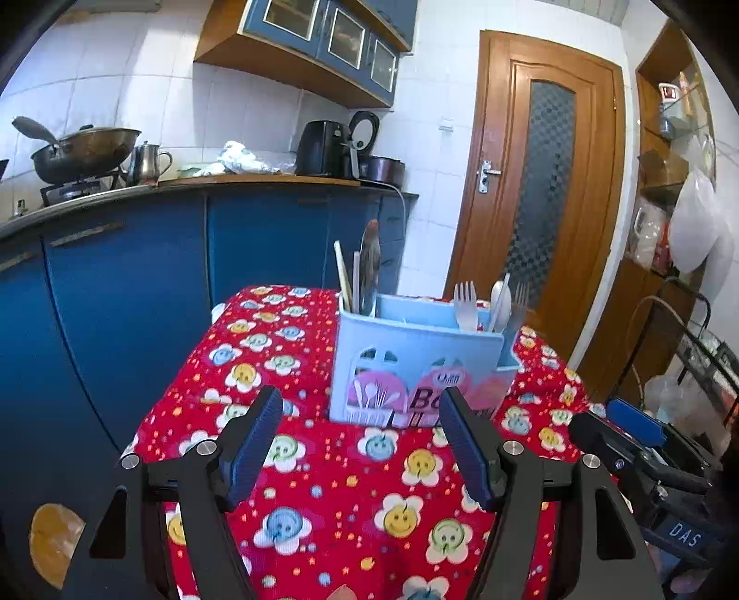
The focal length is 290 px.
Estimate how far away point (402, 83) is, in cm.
126.2
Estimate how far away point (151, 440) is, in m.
0.185
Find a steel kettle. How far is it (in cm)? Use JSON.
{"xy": [142, 171], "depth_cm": 61.3}
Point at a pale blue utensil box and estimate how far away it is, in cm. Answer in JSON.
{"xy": [396, 359], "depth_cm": 23.3}
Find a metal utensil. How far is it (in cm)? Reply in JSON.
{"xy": [465, 297], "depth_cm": 28.1}
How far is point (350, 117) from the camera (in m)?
1.496
